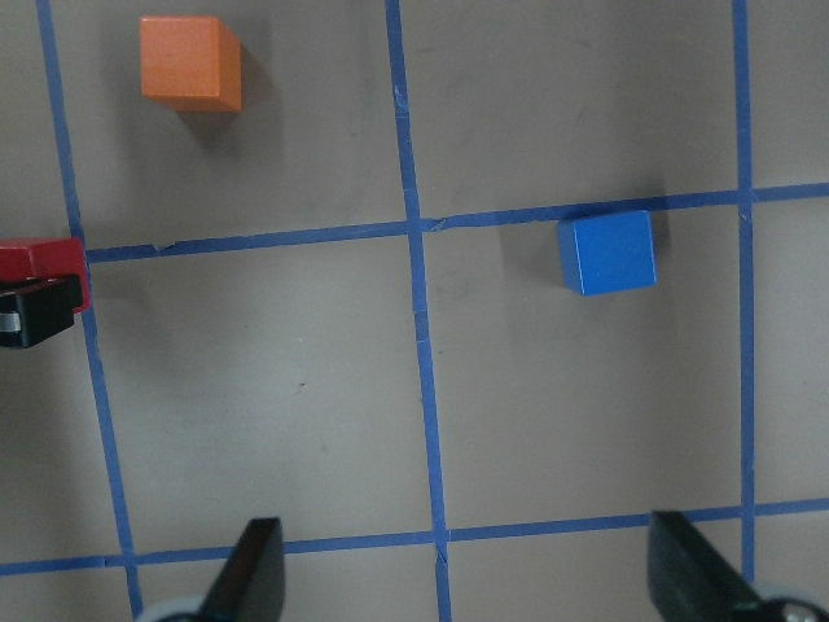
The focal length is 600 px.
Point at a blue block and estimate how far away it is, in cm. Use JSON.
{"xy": [605, 252], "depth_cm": 38.8}
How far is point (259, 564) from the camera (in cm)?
12.5
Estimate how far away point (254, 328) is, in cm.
44.8
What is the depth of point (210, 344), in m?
0.450
